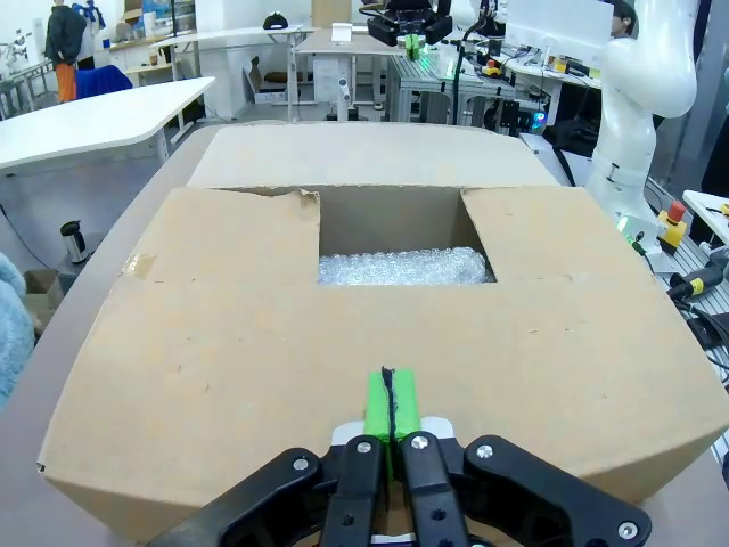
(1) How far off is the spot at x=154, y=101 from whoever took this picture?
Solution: 0.992 meters
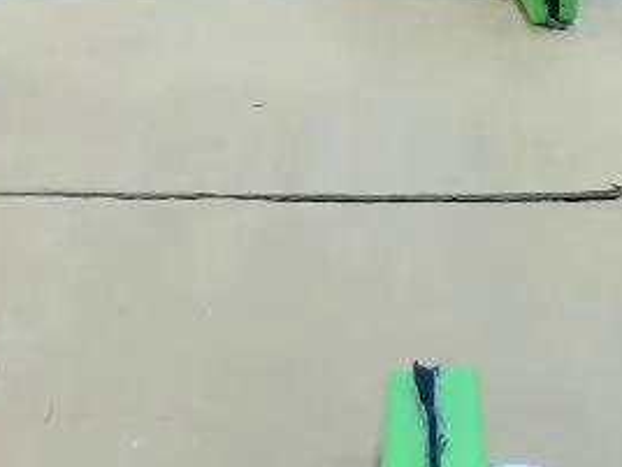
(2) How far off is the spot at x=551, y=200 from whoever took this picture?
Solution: 0.218 meters
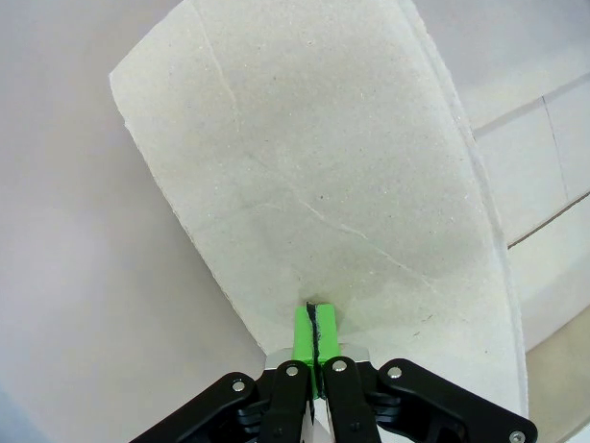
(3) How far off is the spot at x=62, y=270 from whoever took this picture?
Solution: 0.222 meters
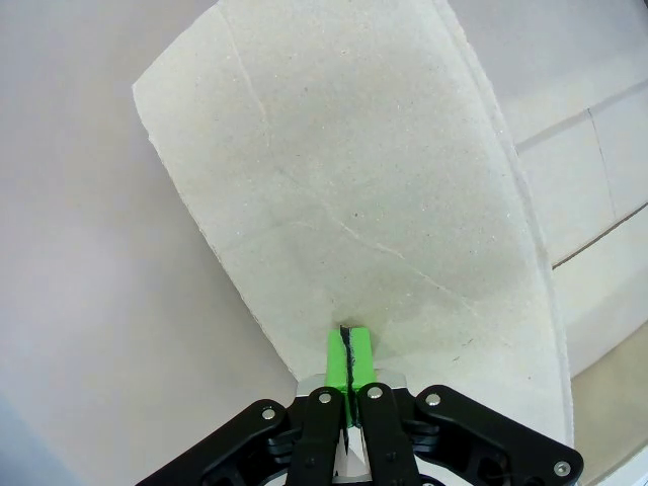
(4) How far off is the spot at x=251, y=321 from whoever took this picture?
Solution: 0.234 meters
